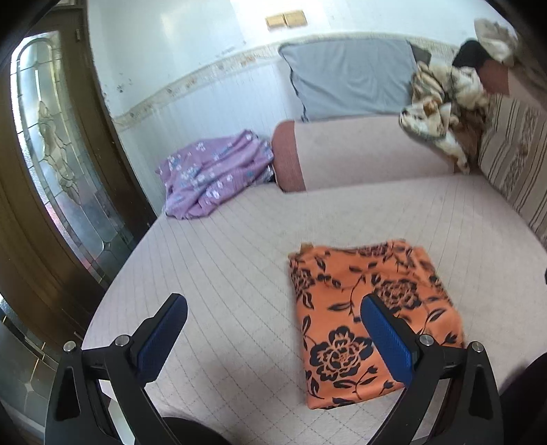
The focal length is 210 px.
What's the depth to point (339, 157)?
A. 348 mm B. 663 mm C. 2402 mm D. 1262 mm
B
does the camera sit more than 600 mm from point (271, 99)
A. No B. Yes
B
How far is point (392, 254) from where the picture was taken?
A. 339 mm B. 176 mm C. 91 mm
A
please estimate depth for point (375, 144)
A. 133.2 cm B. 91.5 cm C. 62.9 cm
C
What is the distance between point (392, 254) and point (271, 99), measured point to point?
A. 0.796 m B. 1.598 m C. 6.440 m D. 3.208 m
A
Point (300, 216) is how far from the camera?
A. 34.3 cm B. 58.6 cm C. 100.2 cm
B
